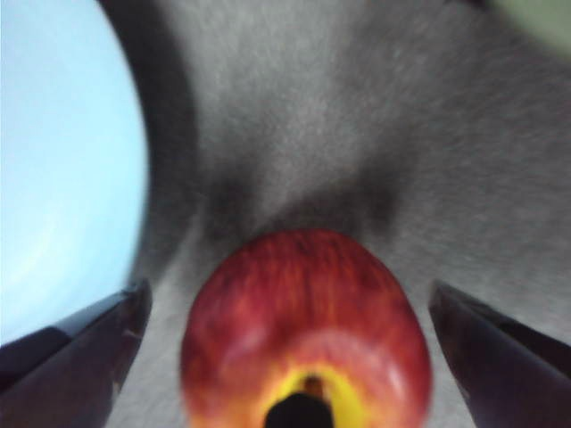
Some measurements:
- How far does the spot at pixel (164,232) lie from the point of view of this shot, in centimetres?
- About 15.7 cm.
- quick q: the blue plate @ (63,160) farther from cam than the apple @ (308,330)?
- Yes.
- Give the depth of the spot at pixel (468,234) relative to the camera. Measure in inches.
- About 6.2 in.
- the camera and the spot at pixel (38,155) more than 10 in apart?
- No.
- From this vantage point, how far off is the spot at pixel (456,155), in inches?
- About 6.0 in.
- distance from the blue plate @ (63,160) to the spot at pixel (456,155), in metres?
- About 0.146 m.
